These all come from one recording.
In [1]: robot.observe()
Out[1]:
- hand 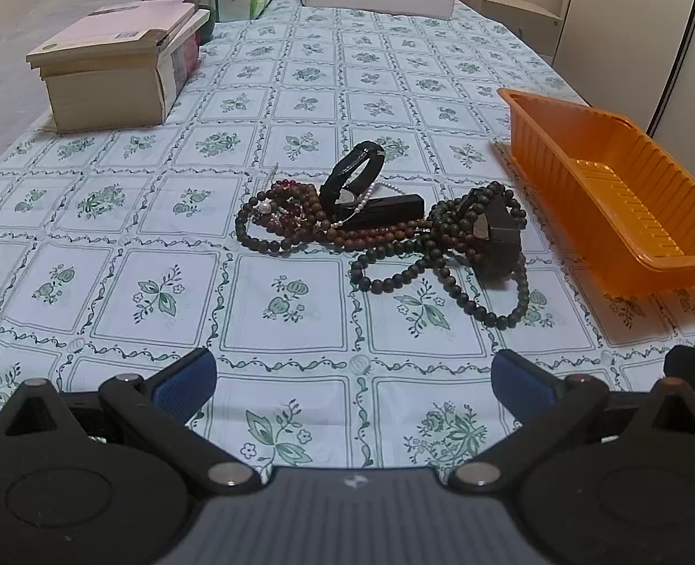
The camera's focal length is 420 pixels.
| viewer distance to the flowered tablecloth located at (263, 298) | 260 mm |
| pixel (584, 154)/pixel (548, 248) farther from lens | pixel (584, 154) |
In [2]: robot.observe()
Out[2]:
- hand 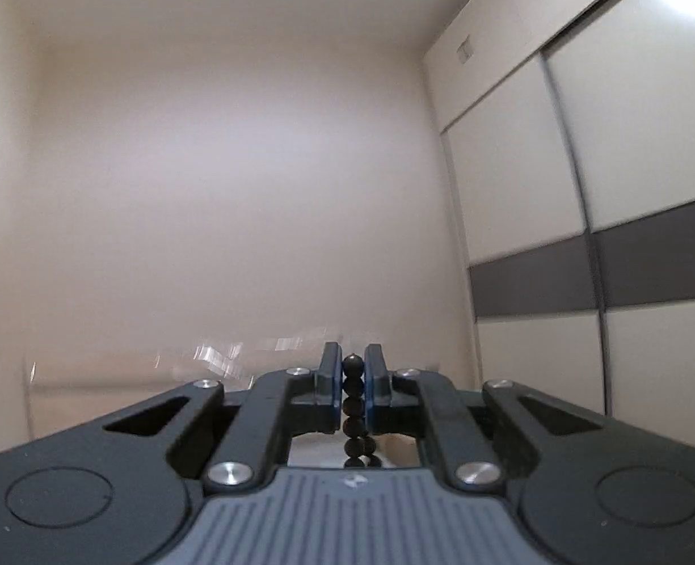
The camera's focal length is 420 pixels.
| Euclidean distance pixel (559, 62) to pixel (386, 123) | 1049 mm |
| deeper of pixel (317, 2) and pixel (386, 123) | pixel (386, 123) |
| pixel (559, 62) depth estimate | 1345 mm |
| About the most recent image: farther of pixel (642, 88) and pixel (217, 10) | pixel (217, 10) |
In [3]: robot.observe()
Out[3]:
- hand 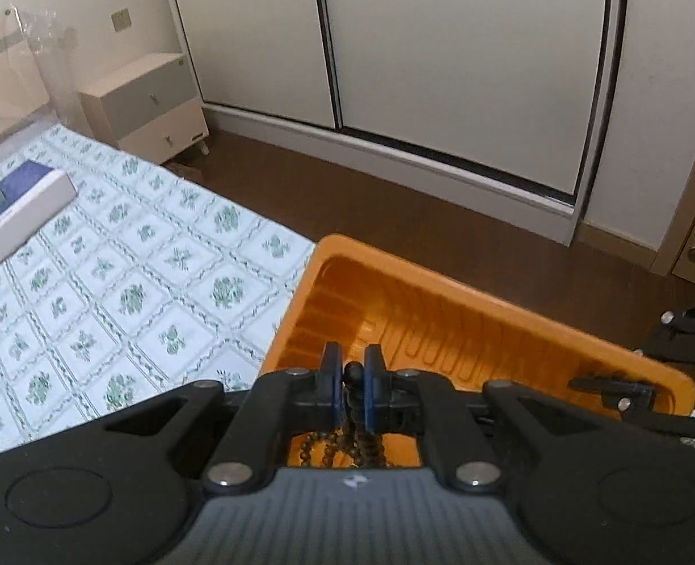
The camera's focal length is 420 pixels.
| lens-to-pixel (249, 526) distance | 51 mm |
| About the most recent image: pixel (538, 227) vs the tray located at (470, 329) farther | pixel (538, 227) |
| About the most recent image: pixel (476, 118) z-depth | 1114 mm |
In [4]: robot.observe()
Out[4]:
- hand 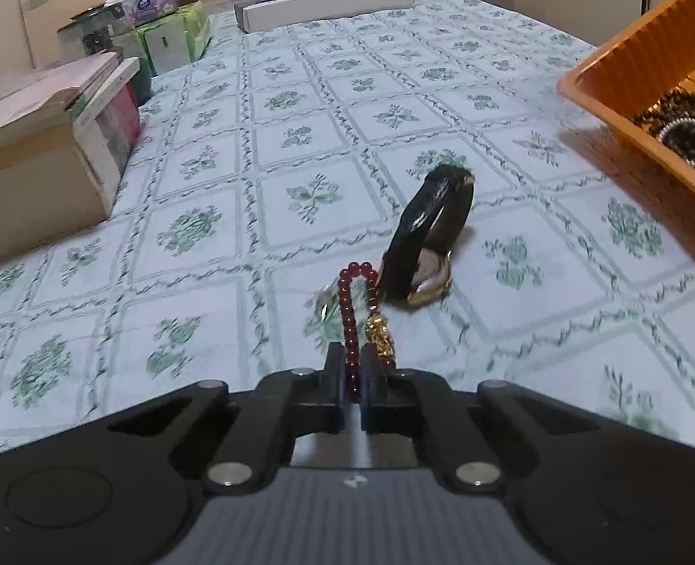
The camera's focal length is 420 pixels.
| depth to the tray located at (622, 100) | 260 mm |
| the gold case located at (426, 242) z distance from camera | 184 mm |
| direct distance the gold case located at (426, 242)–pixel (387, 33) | 534 mm |
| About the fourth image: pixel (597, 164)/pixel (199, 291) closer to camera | pixel (199, 291) |
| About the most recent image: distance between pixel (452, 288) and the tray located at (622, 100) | 232 mm |
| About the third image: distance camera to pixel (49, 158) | 833 mm |
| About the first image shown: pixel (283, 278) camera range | 274 mm |
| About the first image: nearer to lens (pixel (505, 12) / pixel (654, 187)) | pixel (654, 187) |
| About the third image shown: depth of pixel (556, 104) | 927 mm |
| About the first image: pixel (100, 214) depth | 302 mm |
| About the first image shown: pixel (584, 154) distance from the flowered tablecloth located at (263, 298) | 410 mm |
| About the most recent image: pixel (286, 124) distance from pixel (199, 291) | 204 mm |
